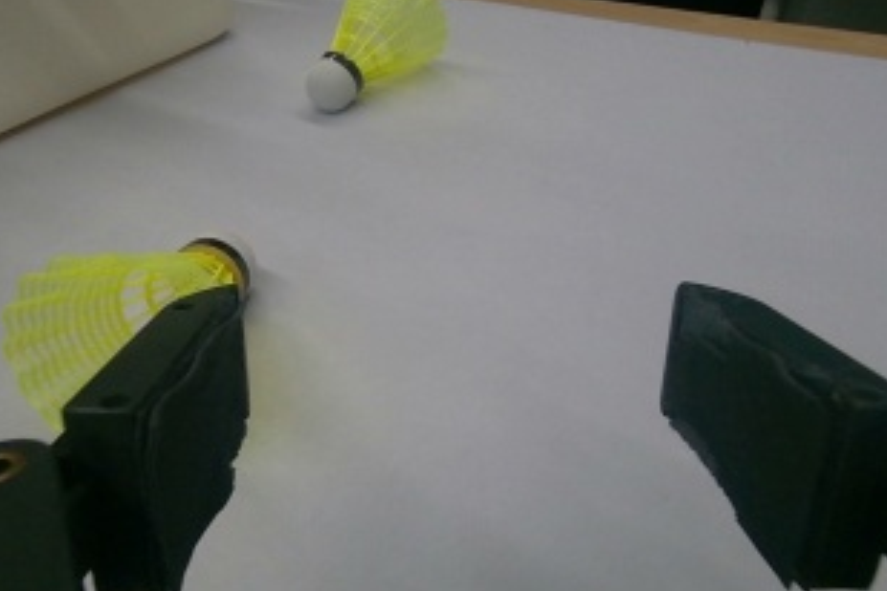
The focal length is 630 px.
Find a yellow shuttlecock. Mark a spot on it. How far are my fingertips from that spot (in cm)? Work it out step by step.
Where the fingertips would meet: pixel (453, 317), depth ≈ 11.2 cm
Yellow shuttlecock: pixel (388, 38), depth ≈ 33.2 cm
Ahead = object depth - fingertip depth = 33.2 - 11.2 = 22.0 cm
Right of the fingertips ≈ -1.7 cm
Down from the fingertips ≈ -13.6 cm
Straight-line distance = √(ahead² + right² + down²) = √(22.0² + (-1.7)² + (-13.6)²) = 25.9 cm
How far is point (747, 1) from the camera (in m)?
1.462
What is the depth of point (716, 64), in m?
0.349
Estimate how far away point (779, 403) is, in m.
0.073
